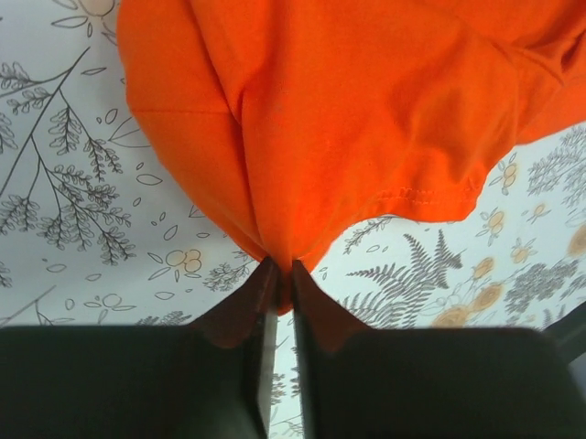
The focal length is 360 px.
Prompt: Quick one: depth of point <71, 123>? Reply in plain English.
Response: The range from the camera to point <71, 123> is 130 mm.

Prompt: Please report the distance between the lens and point <378, 41>. Reply in plain English.
Response: From the viewpoint of this photo, point <378, 41> is 133 mm away.

Prompt: What's the camera's distance to point <241, 225>? Reply in plain English.
Response: From the lens, point <241, 225> is about 135 mm away.

Prompt: ok so point <412, 58> and point <426, 303>, which one is further away from the camera in this shot
Reply in plain English.
Response: Of point <412, 58> and point <426, 303>, the one farther from the camera is point <426, 303>.

Prompt: Give the depth of point <291, 188> relative to the camera. Reply in plain English.
Response: Along the camera's viewing axis, point <291, 188> is 130 mm out.

Prompt: Kindly provide the distance between point <291, 188> and point <326, 27>. Reply in plain English.
Response: The Euclidean distance from point <291, 188> to point <326, 27> measures 57 mm.

